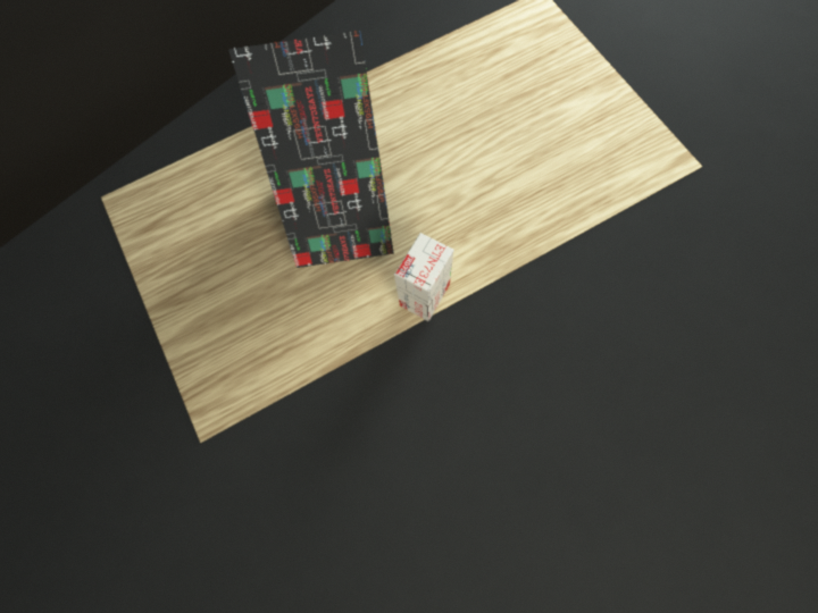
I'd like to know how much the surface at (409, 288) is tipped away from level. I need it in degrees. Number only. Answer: 89
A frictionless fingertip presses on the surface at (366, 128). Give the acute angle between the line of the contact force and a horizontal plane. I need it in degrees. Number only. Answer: 31
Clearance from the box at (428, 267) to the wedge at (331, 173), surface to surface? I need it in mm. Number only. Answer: 31
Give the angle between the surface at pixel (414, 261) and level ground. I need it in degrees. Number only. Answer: 0
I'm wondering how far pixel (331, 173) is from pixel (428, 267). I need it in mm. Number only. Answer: 115
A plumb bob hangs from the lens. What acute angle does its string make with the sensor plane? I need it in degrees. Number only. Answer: 71
